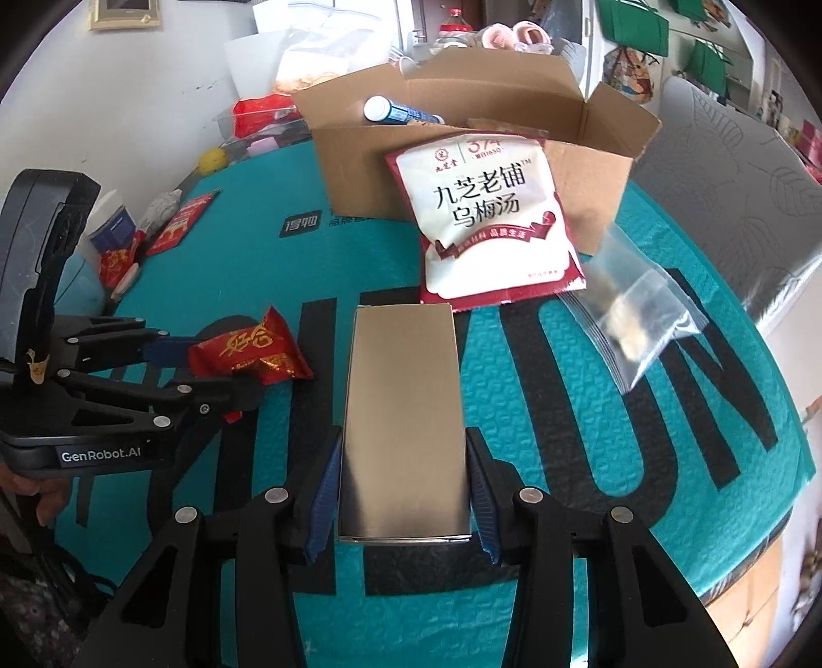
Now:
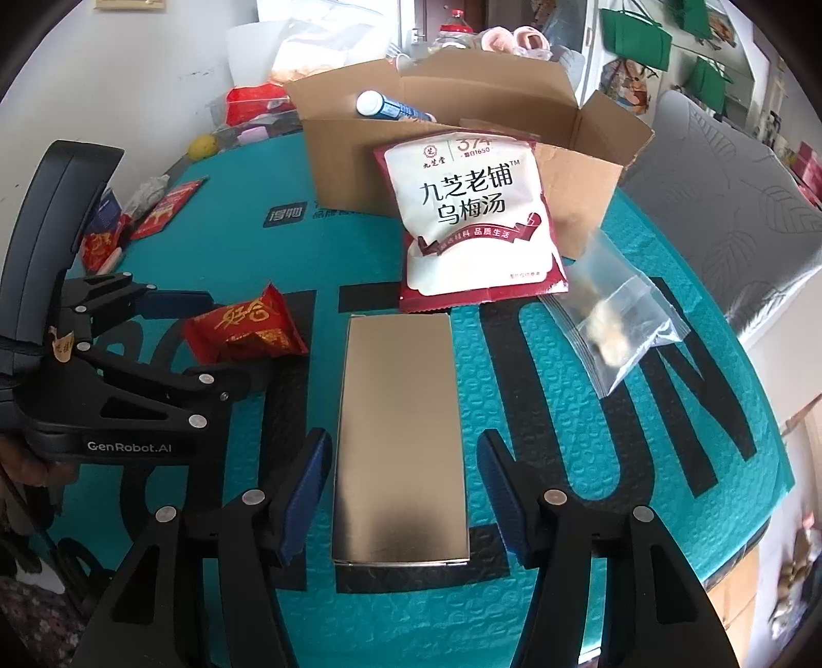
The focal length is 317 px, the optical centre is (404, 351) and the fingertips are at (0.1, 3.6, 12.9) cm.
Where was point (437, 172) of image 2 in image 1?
[450, 175]
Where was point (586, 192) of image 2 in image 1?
[599, 187]
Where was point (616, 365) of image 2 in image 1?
[636, 359]
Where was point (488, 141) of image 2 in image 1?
[499, 141]
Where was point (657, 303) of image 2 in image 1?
[674, 296]
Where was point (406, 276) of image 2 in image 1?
[425, 280]
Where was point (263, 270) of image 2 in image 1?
[281, 279]
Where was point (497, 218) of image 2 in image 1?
[512, 218]
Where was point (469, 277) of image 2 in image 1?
[488, 279]
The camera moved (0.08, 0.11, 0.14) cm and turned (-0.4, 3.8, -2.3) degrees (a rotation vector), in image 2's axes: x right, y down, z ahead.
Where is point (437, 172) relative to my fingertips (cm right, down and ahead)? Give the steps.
Same point in image 1: (450, 175)
Lens distortion: too large to triangulate
Estimated depth ≈ 15.9 cm
Right of the camera ≈ 1.9 cm
Down from the camera ≈ -10.2 cm
Offset = (right, down, depth) − fingertips = (1.9, -10.2, 15.9) − (0.1, 3.6, 12.9) = (1.8, -13.8, 3.0) cm
Would closing now pinch that exact spot? no
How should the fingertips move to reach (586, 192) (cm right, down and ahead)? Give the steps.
Same point in image 1: (599, 187)
Lens distortion: too large to triangulate
Estimated depth ≈ 16.6 cm
Right of the camera ≈ 12.1 cm
Down from the camera ≈ -10.6 cm
Offset = (right, down, depth) − fingertips = (12.1, -10.6, 16.6) − (0.1, 3.6, 12.9) = (12.0, -14.2, 3.7) cm
Would closing now pinch that exact spot? no
